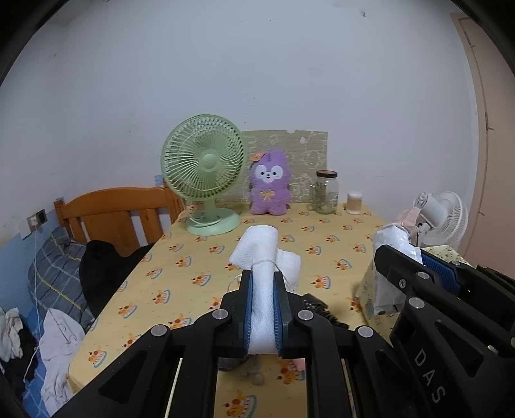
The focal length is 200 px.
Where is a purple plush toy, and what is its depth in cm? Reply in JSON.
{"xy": [269, 173], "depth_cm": 63.0}
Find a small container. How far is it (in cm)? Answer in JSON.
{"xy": [324, 189], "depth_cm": 61.6}
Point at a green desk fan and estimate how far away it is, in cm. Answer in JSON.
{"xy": [202, 154], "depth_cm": 41.3}
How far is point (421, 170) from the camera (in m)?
0.669
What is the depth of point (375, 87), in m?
0.541
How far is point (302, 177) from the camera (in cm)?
71.6
